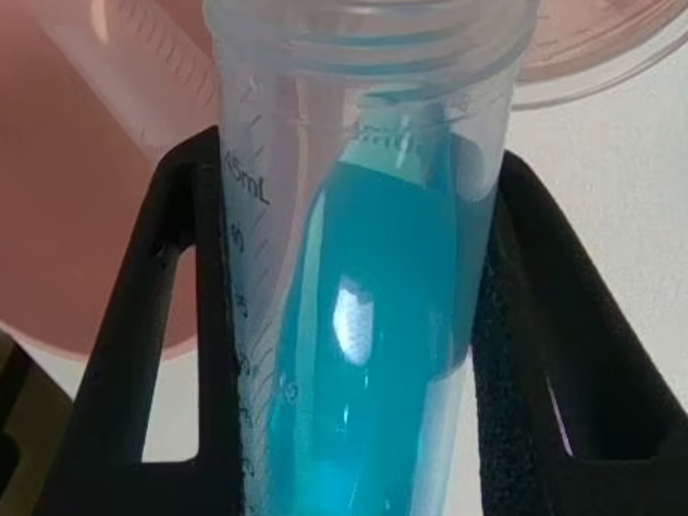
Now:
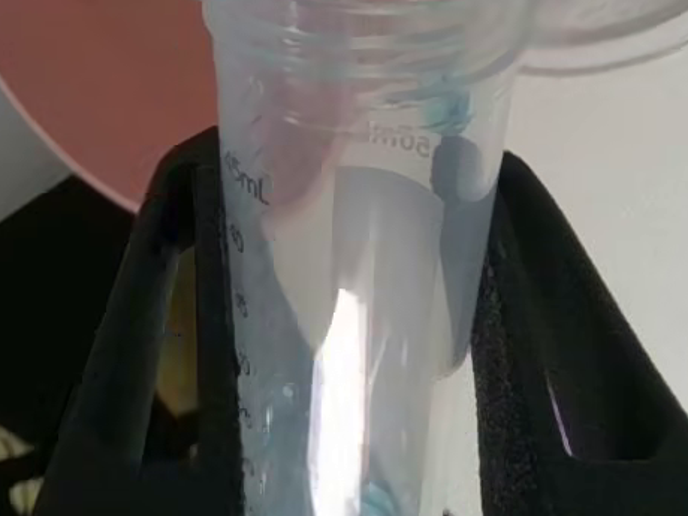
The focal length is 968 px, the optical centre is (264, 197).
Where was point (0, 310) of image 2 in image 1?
out of view
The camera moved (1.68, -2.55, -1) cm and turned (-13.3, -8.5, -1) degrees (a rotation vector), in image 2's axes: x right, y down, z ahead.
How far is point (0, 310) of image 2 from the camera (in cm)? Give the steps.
In image 1: out of view, so can't triangulate
Depth ≈ 104.7 cm
